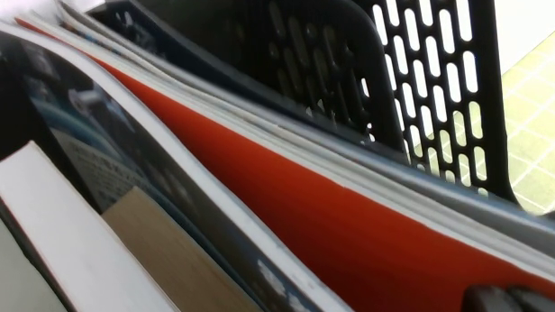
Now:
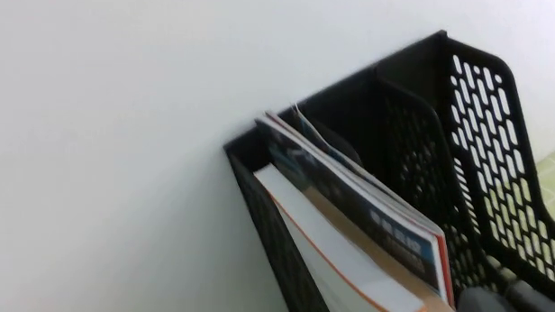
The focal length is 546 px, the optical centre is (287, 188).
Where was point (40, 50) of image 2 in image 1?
out of view
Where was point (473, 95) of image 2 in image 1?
[406, 12]
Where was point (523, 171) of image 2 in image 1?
[477, 139]
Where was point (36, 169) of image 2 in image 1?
out of view
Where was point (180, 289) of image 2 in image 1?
out of view
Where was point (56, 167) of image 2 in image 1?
out of view
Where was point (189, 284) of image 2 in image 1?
out of view
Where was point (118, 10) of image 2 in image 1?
out of view
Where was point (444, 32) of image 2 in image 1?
out of view
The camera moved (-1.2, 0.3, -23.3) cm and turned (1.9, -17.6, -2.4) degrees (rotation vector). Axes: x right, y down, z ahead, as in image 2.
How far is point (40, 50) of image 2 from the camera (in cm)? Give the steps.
In image 1: out of view, so can't triangulate
Depth by eye ≈ 36.7 cm
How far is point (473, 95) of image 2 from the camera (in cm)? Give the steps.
In image 1: (406, 12)
Lens distortion: small
With the camera's turn undone = (406, 12) rotated by (-1.9, 17.6, 2.4) degrees = (607, 20)
Disparity in x = 607 - 473 = 134 px
Pixels from centre = 607 - 287 = 320 px
Depth = (focal length · move right - pixels from centre · move ahead) / disparity = (546 · (-1.2) - 320 · (-23.3)) / 134 = (-655.2 - (-7456)) / 134 = 6800.8 / 134 = 50.8 cm
